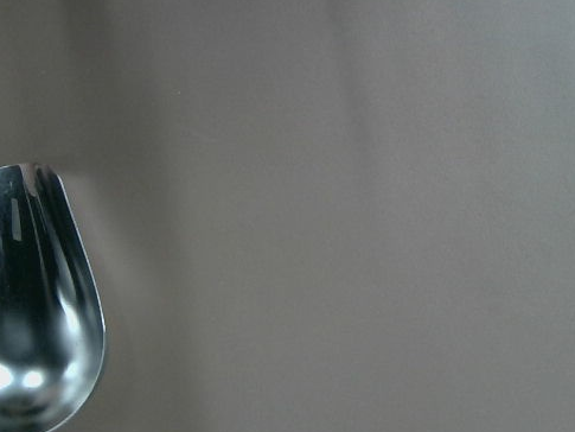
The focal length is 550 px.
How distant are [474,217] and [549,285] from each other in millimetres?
62

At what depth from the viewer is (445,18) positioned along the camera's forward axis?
32.2 centimetres

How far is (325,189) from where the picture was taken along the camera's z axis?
326 millimetres

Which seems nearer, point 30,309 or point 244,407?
point 30,309

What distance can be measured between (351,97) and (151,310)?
6.81 inches

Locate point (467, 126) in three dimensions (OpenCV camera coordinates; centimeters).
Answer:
(10.7, -5.3, 32.7)

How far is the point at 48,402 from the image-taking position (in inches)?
11.61

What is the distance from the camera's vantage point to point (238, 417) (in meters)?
0.33

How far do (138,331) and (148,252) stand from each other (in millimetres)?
48

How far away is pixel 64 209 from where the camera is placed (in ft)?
1.00

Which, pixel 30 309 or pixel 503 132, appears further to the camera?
pixel 503 132

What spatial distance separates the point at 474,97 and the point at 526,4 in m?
0.06

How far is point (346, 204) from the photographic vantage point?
0.33m

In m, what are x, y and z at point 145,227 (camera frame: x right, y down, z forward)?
(-0.084, 0.007, 0.322)

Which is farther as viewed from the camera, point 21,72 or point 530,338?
point 530,338

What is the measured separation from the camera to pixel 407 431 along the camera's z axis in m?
0.34

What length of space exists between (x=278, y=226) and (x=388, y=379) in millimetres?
114

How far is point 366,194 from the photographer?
0.33 meters

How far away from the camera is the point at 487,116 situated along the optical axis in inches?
12.89

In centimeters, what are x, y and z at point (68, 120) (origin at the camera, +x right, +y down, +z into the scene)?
(-12.8, -5.6, 31.6)

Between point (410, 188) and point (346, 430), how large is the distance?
5.95 inches
